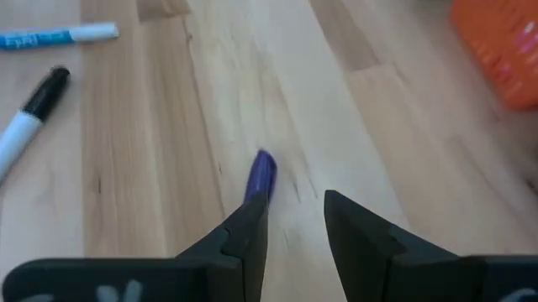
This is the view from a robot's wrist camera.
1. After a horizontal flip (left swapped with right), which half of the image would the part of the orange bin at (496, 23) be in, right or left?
left
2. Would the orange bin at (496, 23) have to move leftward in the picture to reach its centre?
yes
